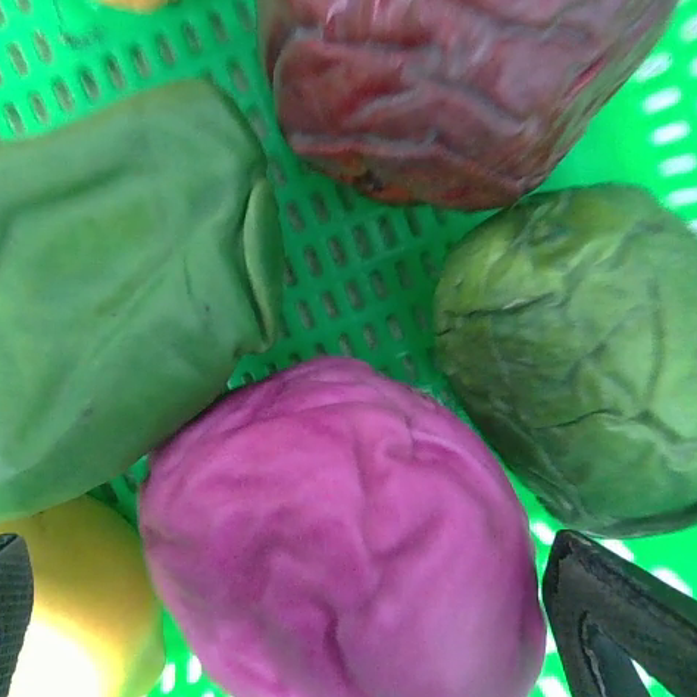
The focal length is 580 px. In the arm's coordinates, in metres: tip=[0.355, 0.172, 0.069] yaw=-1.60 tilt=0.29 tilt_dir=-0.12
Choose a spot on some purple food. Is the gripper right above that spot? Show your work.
Purple food: at (343, 530)
Where the gripper would land: (287, 563)
Offset right in the image ≈ 0.008 m
Offset up in the image ≈ 0.011 m
Image right, in the arm's axes = (cos(yaw), sin(yaw)) = (cos(-1.60), sin(-1.60)) = (-0.029, -1.000)
Image up, in the arm's axes = (-sin(yaw), cos(yaw)) = (1.000, -0.029)
Move = offset right · image right + offset up · image up = 0.008 · (-0.029, -1.000) + 0.011 · (1.000, -0.029) = (0.011, -0.008) m
New position = tip + move = (0.355, 0.172) + (0.011, -0.008) = (0.366, 0.164) m
Length of the move = √(0.011² + (-0.008)²) = 0.014 m
Lined up (within 0.02 m)? 0.014 < 0.02, so yes
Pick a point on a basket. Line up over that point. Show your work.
Basket: at (365, 272)
Where the gripper would land: (287, 563)
Offset right in the image ≈ 0.022 m
Offset up in the image ≈ 0.046 m
Image right, in the arm's axes = (cos(yaw), sin(yaw)) = (cos(-1.60), sin(-1.60)) = (-0.029, -1.000)
Image up, in the arm's axes = (-sin(yaw), cos(yaw)) = (1.000, -0.029)
Move = offset right · image right + offset up · image up = 0.022 · (-0.029, -1.000) + 0.046 · (1.000, -0.029) = (0.045, -0.023) m
New position = tip + move = (0.355, 0.172) + (0.045, -0.023) = (0.400, 0.149) m
Length of the move = √(0.045² + (-0.023)²) = 0.051 m
Lined up before moving (within 0.02 m)? 0.051 ≥ 0.02, so no
